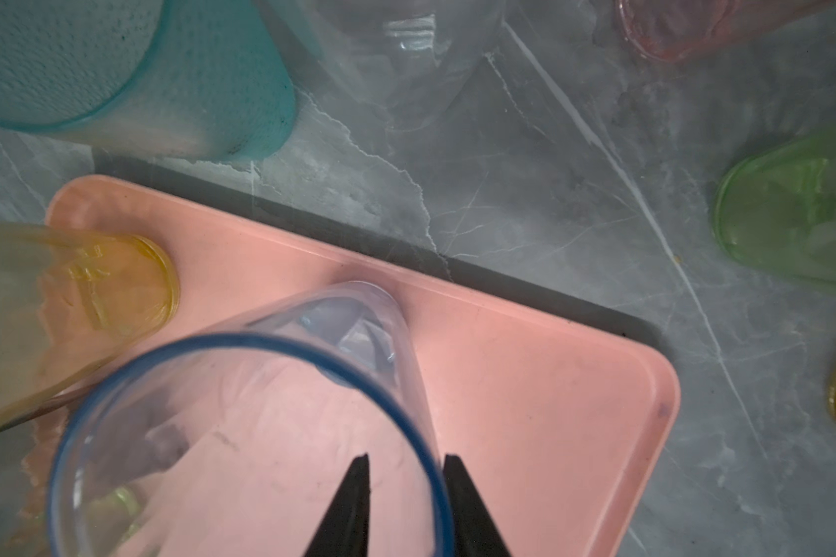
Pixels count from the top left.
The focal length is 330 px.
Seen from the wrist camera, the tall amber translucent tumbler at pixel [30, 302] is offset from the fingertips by 5.1 inches left.
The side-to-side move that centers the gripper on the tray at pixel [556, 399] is 3.8 inches right.
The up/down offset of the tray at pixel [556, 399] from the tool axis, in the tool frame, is 2.7 inches down.
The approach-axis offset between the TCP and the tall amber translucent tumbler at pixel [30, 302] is 1.7 inches.
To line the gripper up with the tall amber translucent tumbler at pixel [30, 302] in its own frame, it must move 1.1 inches up.
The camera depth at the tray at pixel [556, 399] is 8.2 inches.
